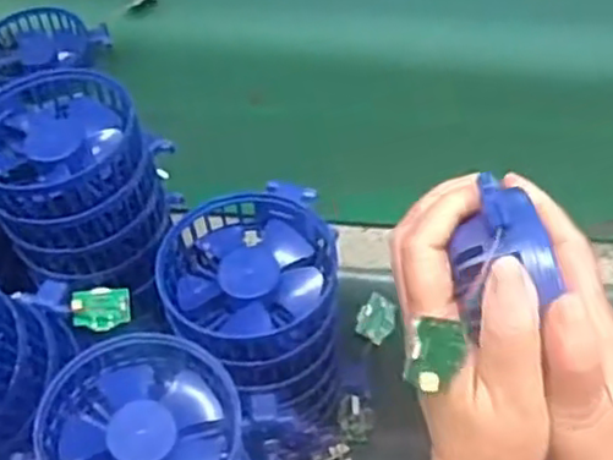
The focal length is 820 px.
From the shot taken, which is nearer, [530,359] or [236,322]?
[530,359]

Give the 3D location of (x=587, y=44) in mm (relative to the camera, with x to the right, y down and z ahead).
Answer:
(313, -206, 915)

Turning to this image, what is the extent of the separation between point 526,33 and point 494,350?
2.211 feet

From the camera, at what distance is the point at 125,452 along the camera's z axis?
14.23 inches

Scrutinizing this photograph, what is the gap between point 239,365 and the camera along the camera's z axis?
1.292 feet

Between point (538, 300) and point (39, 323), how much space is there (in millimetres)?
250

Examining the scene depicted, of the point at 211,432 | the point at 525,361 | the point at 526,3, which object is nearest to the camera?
the point at 525,361

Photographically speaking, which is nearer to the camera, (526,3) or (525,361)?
(525,361)

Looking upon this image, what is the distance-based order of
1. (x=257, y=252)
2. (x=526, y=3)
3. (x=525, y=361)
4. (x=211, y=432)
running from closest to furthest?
(x=525, y=361), (x=211, y=432), (x=257, y=252), (x=526, y=3)

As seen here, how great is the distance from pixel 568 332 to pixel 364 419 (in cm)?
20.5

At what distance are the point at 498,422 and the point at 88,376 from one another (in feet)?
0.624

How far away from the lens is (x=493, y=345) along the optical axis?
0.332m

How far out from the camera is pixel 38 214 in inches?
17.08

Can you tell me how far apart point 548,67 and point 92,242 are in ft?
2.178

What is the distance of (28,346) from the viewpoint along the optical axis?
0.412 meters

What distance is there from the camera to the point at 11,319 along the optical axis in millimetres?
409

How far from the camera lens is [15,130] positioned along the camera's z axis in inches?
17.55

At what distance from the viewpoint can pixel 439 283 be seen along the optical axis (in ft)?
1.153

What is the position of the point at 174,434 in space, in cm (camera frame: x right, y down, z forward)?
(-6.0, 9.3, 37.1)

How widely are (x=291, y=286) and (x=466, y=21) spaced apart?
61.7 centimetres

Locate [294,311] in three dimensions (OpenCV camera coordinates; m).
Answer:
(-0.006, 0.040, 0.406)

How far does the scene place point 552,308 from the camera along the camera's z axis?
1.086 ft
